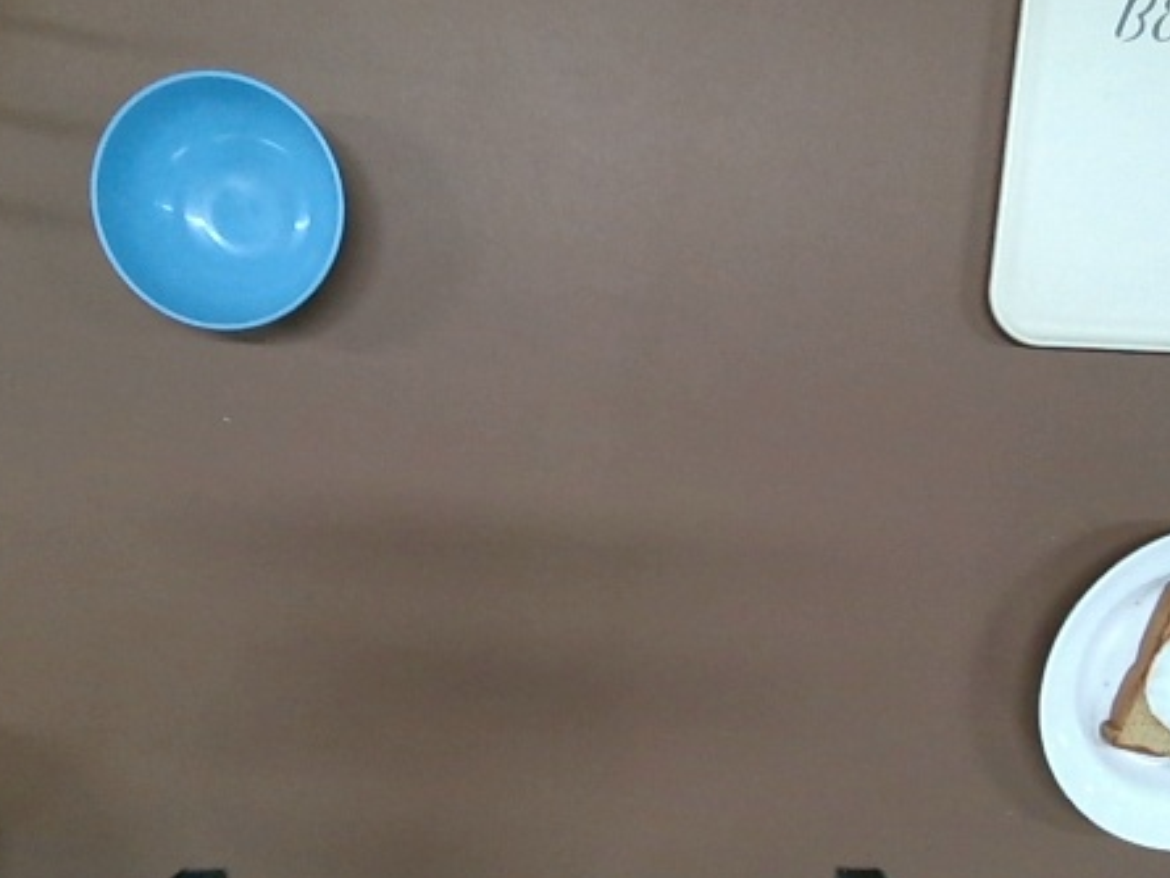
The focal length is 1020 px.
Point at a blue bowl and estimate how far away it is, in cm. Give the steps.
Pixel: (214, 180)
Edges: (218, 72), (218, 329)
Span in the image = 329 − 72 = 257 px
Actual span ≈ 13.7 cm
Distance from the camera = focal length × actual span ÷ span in the image = 1020 × 13.7 ÷ 257 = 54.4 cm
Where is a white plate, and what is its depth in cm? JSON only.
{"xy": [1155, 803], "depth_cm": 67.0}
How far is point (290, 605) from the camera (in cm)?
64.5
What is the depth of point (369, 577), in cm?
64.3
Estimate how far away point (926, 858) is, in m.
0.70
